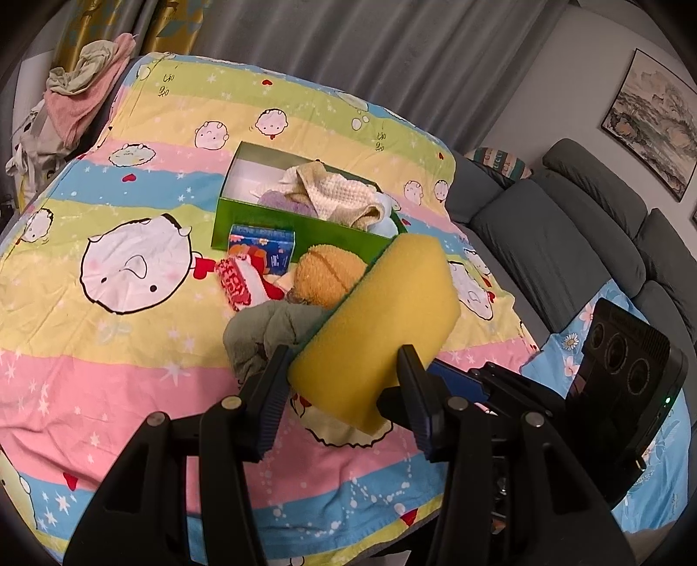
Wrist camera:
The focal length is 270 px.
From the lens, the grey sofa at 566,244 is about 72 centimeters away.
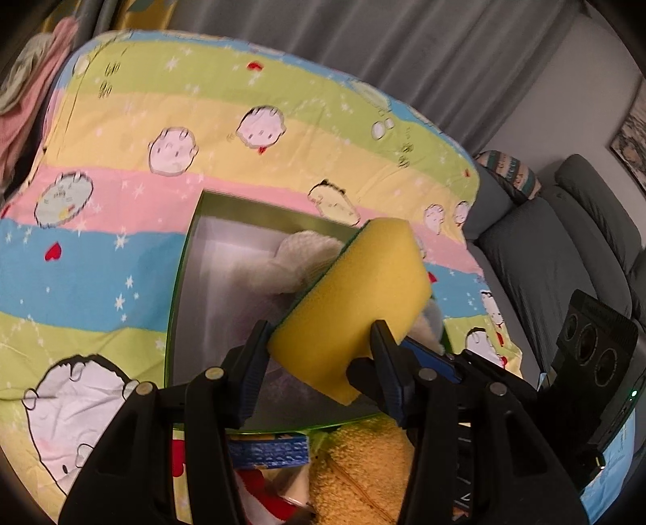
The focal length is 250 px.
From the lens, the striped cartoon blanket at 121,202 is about 23 centimeters away.
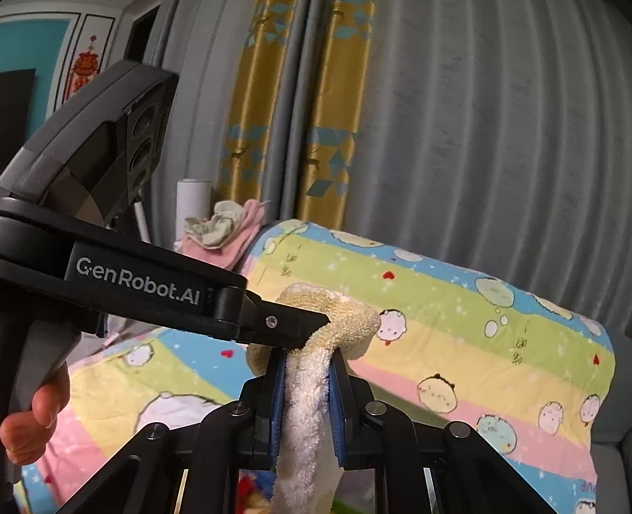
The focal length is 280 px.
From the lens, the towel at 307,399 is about 9 centimeters away.
